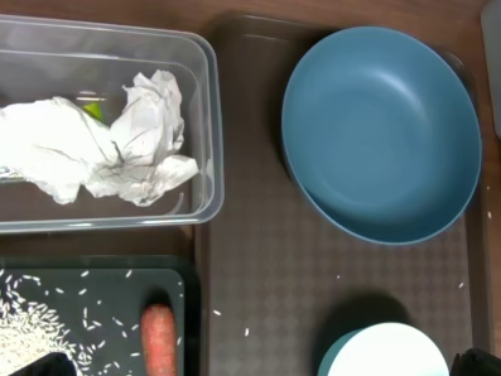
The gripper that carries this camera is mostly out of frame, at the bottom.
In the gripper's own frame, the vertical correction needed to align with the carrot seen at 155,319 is 13.4 centimetres down.
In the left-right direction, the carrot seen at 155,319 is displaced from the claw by 8.2 centimetres to the left.
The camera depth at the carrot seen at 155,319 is 32.2 centimetres.
